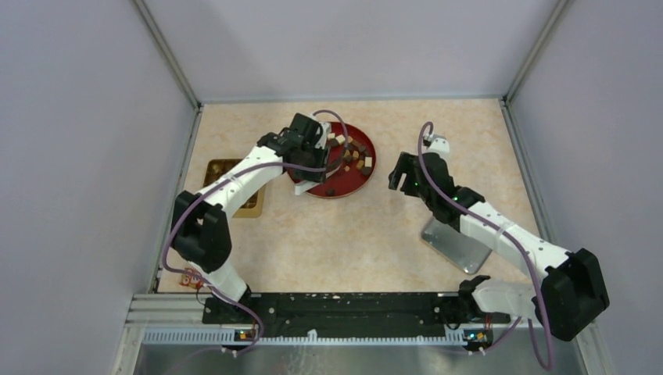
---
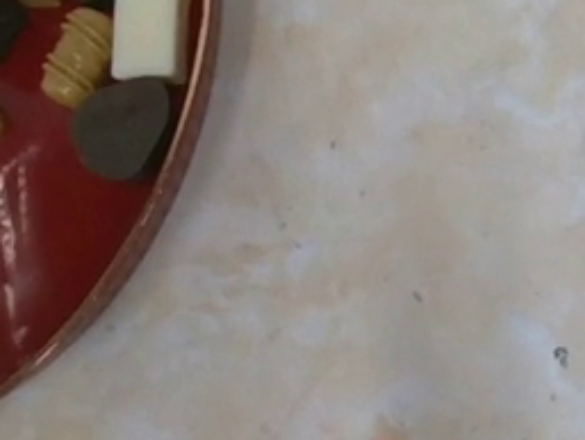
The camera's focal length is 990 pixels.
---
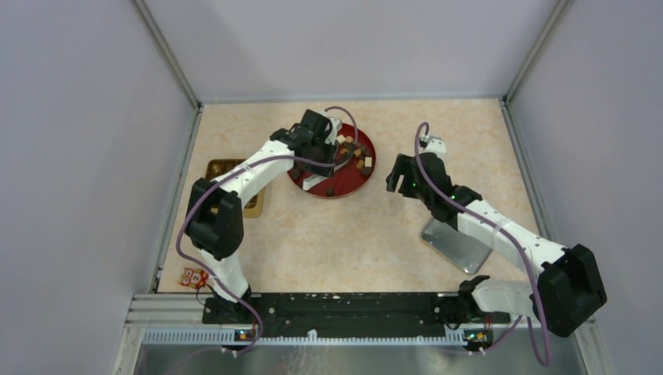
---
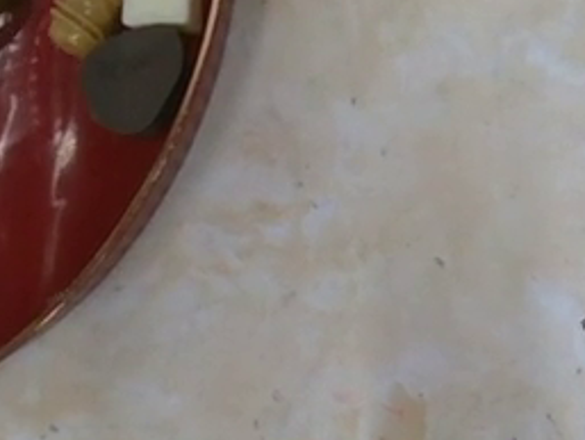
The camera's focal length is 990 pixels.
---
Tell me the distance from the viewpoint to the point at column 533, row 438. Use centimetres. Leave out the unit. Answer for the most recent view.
26.1
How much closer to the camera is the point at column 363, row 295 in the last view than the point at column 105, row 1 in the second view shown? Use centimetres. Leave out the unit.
4.8
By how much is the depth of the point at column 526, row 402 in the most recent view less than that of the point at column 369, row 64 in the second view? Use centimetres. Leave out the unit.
4.6
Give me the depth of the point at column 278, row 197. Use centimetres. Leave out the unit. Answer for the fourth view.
29.7
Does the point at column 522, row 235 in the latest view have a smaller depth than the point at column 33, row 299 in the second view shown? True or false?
true
